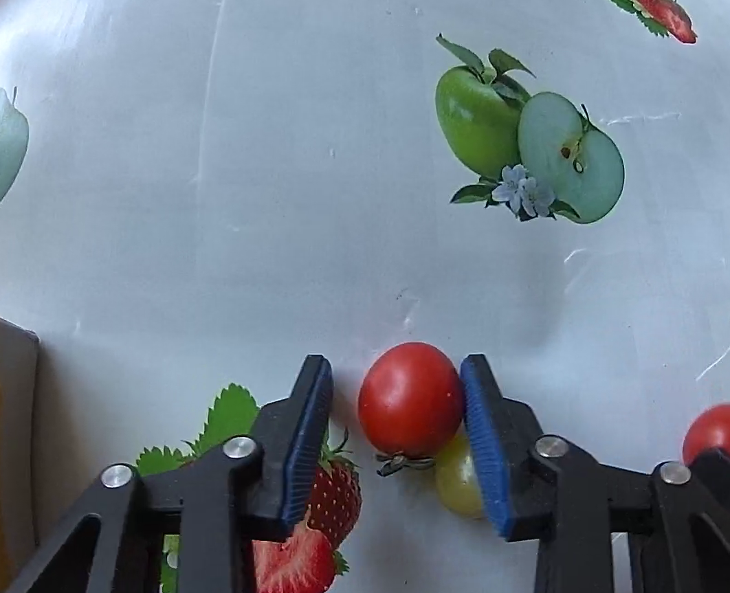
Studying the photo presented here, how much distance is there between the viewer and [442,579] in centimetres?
11.5

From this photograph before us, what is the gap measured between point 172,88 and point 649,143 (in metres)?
0.211

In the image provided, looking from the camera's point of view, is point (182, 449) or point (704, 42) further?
point (704, 42)

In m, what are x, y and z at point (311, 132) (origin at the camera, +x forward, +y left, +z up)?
(0.134, 0.019, 0.055)

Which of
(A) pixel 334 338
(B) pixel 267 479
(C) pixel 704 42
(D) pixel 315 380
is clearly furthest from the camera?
(C) pixel 704 42

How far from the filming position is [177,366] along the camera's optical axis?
0.404 ft

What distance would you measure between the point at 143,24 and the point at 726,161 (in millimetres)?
301

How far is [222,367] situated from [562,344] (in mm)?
115

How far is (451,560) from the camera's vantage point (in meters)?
0.117

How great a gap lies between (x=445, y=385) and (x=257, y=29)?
5.57 inches

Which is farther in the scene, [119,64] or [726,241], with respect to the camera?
[726,241]

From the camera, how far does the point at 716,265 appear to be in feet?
0.486

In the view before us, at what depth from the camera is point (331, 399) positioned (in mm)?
123

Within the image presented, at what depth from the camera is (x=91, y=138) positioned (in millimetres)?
124

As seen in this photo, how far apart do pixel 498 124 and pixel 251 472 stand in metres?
0.143

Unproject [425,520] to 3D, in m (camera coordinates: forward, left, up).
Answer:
(0.121, -0.018, -0.072)

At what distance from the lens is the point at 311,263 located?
13.1 cm

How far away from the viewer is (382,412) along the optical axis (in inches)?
4.29

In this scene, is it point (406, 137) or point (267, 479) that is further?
point (406, 137)

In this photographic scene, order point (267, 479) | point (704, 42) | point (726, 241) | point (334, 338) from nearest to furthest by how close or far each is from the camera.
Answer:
point (267, 479) < point (334, 338) < point (726, 241) < point (704, 42)

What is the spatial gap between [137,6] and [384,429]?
7.28 inches

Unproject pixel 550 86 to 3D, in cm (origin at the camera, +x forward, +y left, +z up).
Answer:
(15.6, -8.1, 9.2)

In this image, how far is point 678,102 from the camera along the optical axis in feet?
0.555
